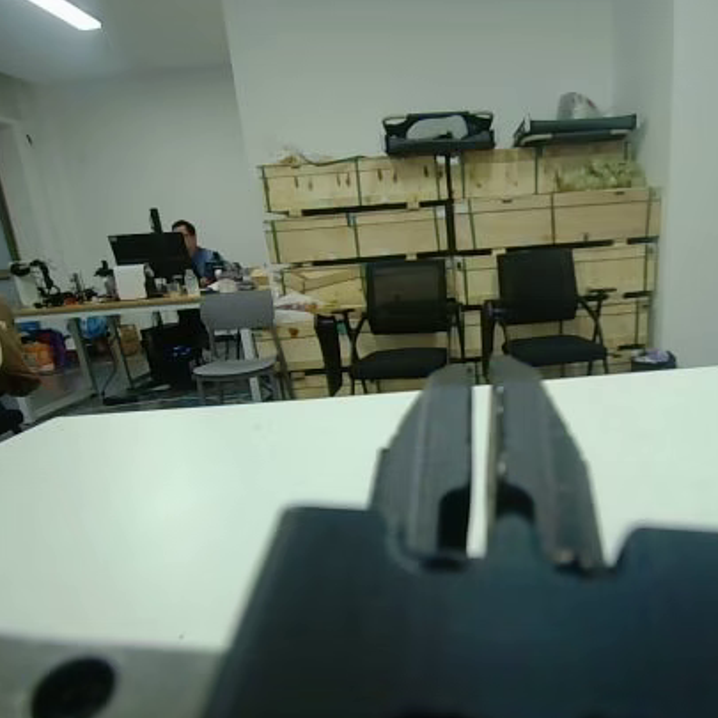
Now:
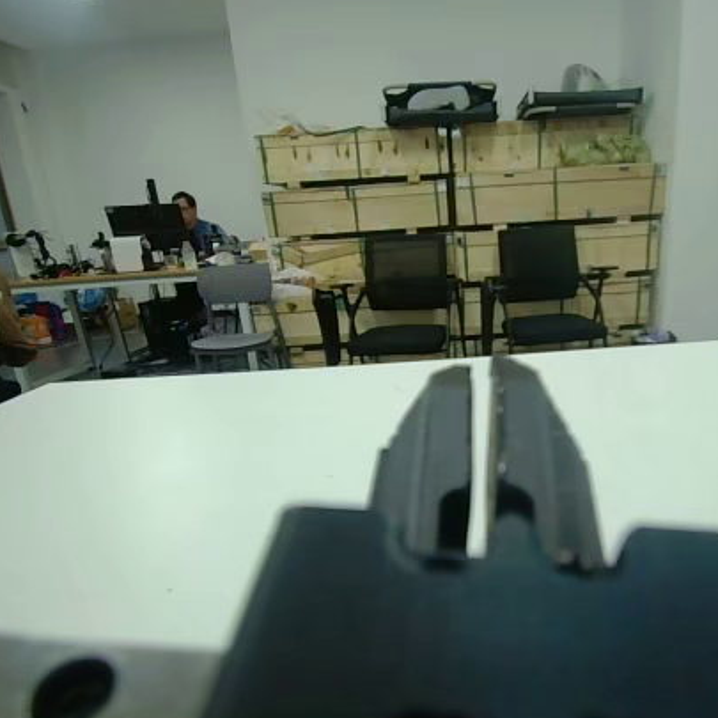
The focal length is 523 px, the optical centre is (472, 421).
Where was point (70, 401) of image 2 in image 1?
[75, 435]
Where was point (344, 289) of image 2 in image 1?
[346, 314]
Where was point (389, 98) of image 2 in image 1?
[388, 128]
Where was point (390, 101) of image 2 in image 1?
[390, 131]
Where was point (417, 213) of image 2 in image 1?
[417, 239]
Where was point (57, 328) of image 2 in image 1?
[60, 355]
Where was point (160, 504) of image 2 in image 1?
[167, 544]
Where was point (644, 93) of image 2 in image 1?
[637, 119]
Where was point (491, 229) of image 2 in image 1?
[490, 253]
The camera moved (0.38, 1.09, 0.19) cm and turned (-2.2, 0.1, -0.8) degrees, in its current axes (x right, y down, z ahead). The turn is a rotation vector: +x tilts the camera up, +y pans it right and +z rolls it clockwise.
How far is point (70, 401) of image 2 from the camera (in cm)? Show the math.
Same point in image 1: (75, 435)
Lens distortion: small
With the camera's turn undone = (75, 435) rotated by (2.2, -0.1, 0.8) degrees = (74, 409)
Shift in y = 409 - 401 = 8 px, too small to triangulate
Estimated depth ≈ 62.0 cm
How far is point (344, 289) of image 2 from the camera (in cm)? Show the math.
Same point in image 1: (346, 314)
Lens distortion: small
With the camera's turn undone = (346, 314) rotated by (2.2, -0.1, 0.8) degrees = (346, 291)
Shift in x = 346 - 344 = 2 px, too small to triangulate
Estimated depth ≈ 243.4 cm
